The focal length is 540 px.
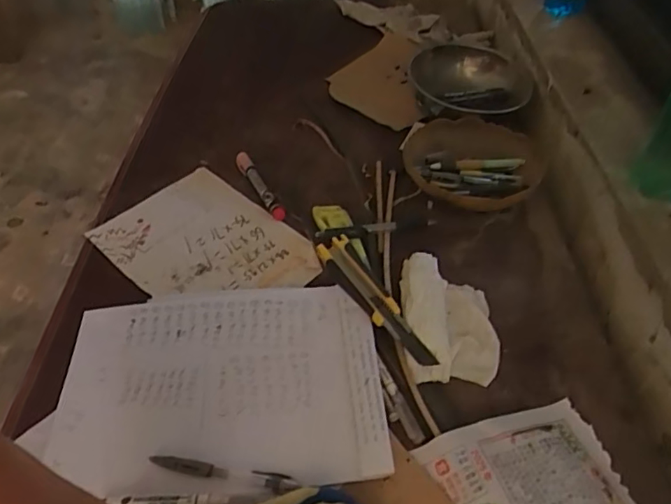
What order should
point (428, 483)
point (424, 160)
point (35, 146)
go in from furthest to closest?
point (35, 146) > point (424, 160) > point (428, 483)

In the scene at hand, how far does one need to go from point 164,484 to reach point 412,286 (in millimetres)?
297

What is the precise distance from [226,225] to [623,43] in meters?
0.596

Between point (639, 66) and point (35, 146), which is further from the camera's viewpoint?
point (35, 146)

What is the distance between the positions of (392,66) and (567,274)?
1.627ft

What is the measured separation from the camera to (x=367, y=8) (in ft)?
3.517

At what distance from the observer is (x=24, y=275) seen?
1417 mm

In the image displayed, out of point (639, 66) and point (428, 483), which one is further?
point (639, 66)

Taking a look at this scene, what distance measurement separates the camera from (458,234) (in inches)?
25.75

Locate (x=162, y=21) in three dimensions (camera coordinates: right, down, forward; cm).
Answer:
(-83.4, -111.1, 259.1)

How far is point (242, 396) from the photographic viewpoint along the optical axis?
1.668 feet

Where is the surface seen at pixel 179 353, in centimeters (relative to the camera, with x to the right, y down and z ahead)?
(-15.9, 10.3, 54.7)

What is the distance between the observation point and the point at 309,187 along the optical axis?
2.379ft

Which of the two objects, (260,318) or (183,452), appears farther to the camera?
(260,318)

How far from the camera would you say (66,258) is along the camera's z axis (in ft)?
4.594

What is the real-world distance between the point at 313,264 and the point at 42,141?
1.521 m

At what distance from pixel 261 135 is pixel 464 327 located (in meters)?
0.407

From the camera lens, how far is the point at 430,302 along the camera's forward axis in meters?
0.552

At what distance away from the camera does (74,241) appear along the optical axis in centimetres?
144.5

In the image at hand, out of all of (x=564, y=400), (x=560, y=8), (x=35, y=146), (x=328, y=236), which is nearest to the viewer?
(x=564, y=400)

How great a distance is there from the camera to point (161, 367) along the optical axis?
0.533 meters

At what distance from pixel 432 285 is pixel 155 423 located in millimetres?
303

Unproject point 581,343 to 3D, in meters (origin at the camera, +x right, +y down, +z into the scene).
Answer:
(0.254, 0.094, 0.554)
